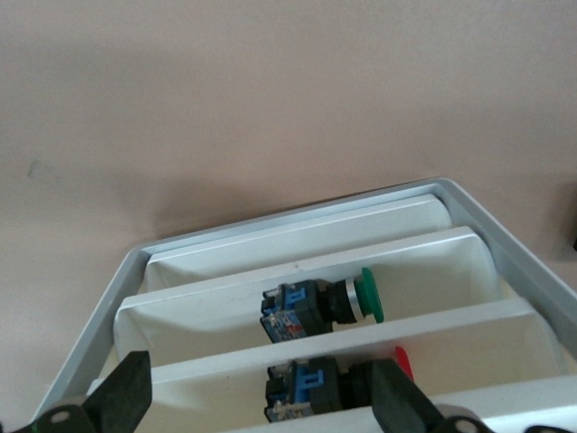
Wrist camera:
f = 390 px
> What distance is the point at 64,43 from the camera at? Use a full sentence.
The point at 64,43 appears at a camera distance of 0.279m.
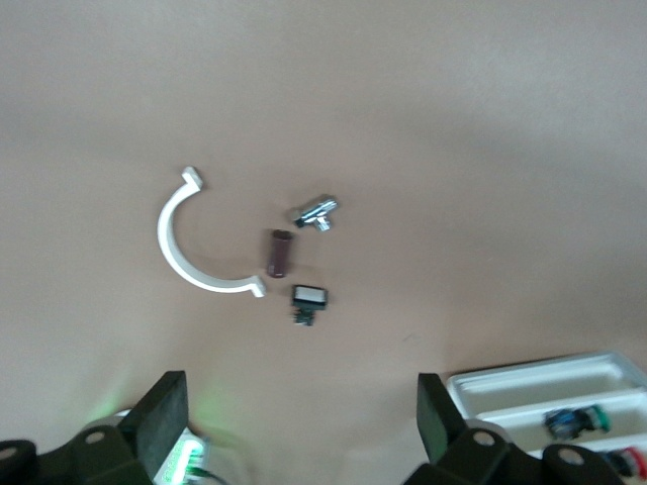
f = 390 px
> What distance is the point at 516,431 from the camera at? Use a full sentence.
The point at 516,431 appears at a camera distance of 0.597m.
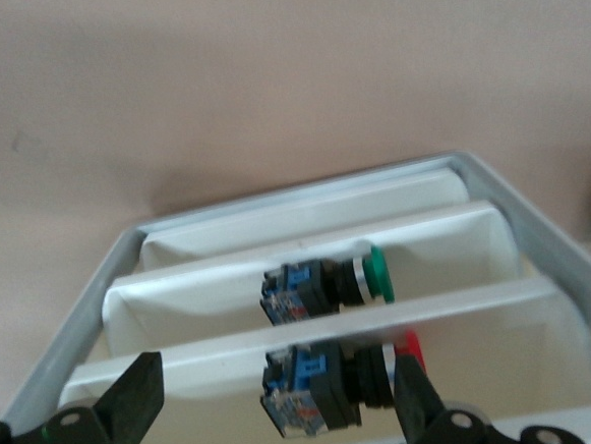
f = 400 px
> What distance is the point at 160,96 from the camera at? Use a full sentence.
The point at 160,96 appears at a camera distance of 0.290m.
